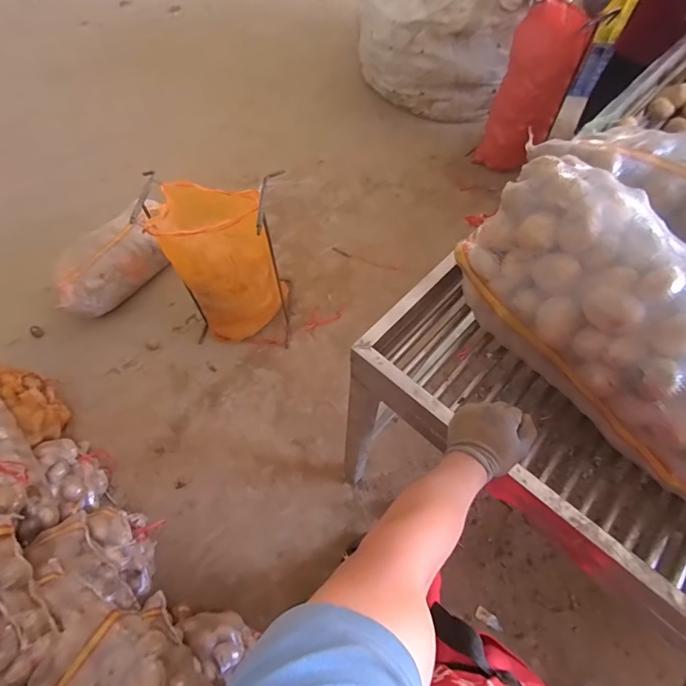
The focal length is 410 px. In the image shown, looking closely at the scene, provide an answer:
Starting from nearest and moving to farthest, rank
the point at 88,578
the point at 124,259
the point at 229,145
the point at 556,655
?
1. the point at 88,578
2. the point at 556,655
3. the point at 124,259
4. the point at 229,145

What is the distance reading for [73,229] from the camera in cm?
236.2

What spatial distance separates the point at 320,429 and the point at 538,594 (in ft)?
2.932

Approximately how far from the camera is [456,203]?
194.4 cm

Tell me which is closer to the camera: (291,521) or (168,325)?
(291,521)

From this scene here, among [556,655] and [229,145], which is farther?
[229,145]

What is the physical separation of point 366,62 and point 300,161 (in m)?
0.672

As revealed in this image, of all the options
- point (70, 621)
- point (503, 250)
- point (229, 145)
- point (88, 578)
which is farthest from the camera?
point (229, 145)

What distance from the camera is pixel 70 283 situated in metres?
1.616

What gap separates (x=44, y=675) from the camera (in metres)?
0.795

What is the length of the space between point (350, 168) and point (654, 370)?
207.3 centimetres

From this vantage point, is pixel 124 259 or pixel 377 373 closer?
pixel 377 373

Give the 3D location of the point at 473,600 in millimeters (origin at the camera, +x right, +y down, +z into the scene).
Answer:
(417, 821, 1323)

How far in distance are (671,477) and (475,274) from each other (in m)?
0.399

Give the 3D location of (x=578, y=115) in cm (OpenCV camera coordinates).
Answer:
(126.9, -122.4, 223.3)

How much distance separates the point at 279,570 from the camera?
137.6cm

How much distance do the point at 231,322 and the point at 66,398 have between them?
691 millimetres

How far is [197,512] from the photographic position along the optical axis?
4.751 ft

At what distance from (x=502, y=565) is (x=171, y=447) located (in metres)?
1.236

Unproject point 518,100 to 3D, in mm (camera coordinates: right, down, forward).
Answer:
(756, -1042, 1783)

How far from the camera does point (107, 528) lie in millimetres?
1281

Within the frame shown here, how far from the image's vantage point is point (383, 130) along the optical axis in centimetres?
237.8

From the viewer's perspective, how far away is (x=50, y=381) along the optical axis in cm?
161.7
